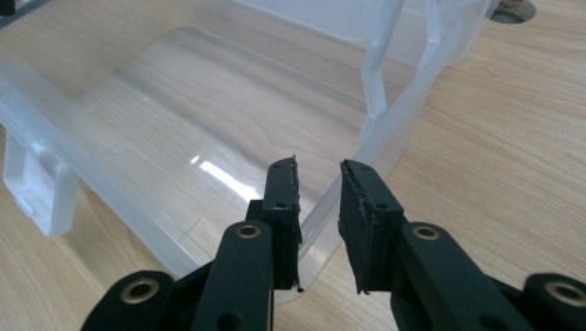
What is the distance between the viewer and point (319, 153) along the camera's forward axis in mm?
239

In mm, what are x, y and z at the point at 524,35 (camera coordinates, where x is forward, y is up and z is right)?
(282, 123, 219)

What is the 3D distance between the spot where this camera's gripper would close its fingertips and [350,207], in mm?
26

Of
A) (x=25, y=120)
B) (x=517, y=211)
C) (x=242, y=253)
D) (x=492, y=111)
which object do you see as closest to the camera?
(x=242, y=253)

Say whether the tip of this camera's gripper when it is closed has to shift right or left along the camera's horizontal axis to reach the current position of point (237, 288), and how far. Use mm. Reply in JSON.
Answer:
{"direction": "left", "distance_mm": 19}

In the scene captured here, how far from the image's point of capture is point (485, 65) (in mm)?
267

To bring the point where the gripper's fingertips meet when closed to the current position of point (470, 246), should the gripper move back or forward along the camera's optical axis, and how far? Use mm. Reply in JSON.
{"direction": "forward", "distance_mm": 77}

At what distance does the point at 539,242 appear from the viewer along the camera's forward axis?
18.5 centimetres

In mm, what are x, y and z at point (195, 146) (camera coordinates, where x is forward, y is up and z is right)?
(259, 16, -84)

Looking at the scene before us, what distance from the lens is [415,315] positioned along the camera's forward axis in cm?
6.4

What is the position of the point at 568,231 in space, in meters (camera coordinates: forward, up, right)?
(0.186, -0.041, 0.172)

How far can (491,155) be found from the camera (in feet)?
0.723

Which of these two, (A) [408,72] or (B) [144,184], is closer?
(B) [144,184]

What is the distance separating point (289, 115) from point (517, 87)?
0.193 meters

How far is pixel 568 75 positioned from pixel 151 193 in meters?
0.358

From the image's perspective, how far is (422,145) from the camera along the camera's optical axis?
23.2 centimetres

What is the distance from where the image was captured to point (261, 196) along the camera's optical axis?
0.739 ft

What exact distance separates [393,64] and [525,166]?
5.48 inches

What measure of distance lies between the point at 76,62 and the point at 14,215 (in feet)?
0.635

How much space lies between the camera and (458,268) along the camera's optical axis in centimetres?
5.8

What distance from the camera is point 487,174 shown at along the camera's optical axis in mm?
213

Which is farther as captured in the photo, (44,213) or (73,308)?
(73,308)

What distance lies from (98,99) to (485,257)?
364 mm

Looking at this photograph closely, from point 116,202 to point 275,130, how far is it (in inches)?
6.08

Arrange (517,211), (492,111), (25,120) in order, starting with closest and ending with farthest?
1. (25,120)
2. (517,211)
3. (492,111)

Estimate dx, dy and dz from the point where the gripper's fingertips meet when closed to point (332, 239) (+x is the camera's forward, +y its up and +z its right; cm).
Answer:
(8.8, -4.3, 1.8)
